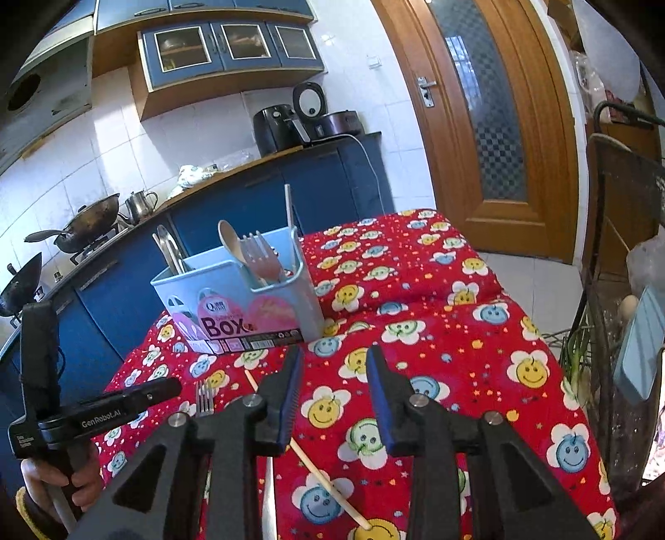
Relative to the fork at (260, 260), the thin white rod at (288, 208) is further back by 1.9 in.
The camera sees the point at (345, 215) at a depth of 48.7 in.
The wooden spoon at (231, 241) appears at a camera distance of 10.4 in.
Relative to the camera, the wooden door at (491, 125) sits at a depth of 34.9 in.
